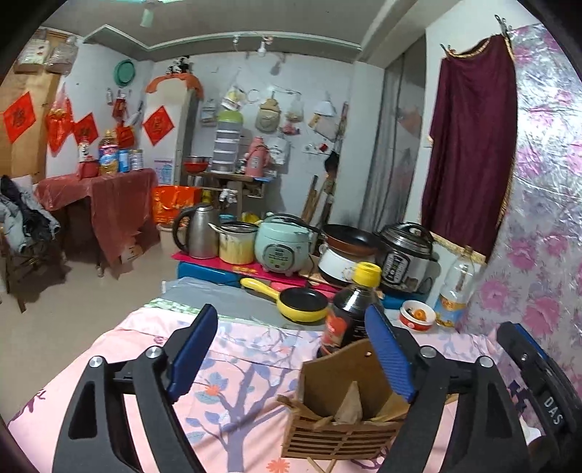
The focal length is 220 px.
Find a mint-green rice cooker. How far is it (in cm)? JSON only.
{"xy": [282, 243], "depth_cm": 80.8}
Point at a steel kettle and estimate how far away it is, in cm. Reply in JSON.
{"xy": [200, 243], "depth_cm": 87.9}
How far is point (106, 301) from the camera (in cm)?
105.8
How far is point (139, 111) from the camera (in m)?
1.885
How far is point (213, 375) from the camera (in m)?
0.347
